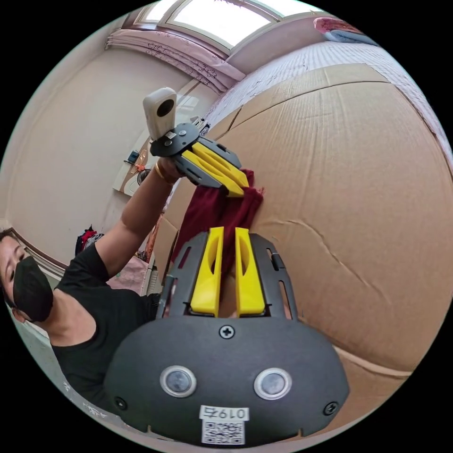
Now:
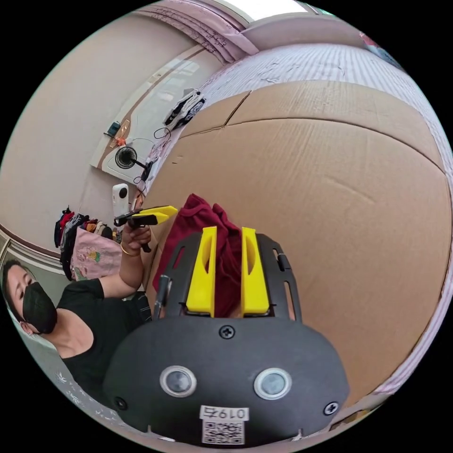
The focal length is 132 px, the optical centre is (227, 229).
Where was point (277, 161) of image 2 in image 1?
[265, 129]
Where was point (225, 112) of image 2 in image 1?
[226, 124]
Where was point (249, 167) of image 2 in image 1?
[247, 142]
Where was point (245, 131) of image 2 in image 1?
[242, 127]
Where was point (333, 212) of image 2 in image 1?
[306, 130]
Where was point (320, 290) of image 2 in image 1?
[319, 169]
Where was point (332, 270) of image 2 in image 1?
[321, 154]
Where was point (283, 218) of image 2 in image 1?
[275, 150]
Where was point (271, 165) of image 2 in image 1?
[261, 133]
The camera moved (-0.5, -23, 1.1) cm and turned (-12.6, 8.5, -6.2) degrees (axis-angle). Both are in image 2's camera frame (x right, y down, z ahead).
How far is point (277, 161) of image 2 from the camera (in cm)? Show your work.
Match in image 1: (265, 129)
Lens distortion: too large to triangulate
Estimated depth ≈ 29.3 cm
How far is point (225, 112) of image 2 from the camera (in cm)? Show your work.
Match in image 1: (226, 124)
Lens distortion: too large to triangulate
Estimated depth ≈ 55.8 cm
